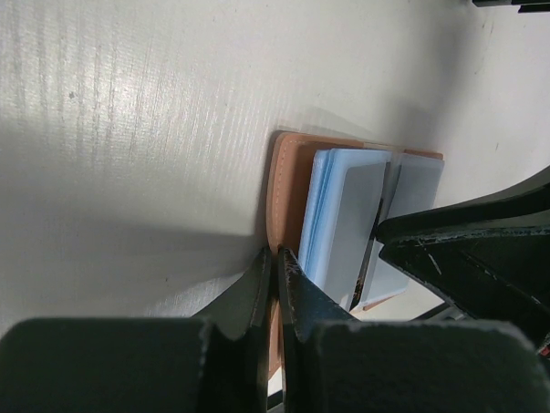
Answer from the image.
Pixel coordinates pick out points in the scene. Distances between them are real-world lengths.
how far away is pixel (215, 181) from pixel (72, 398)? ~95 mm
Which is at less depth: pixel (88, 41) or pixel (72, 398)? pixel (72, 398)
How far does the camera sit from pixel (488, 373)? ~29 mm
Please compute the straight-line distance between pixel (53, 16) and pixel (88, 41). ~8 mm
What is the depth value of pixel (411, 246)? ~169 mm
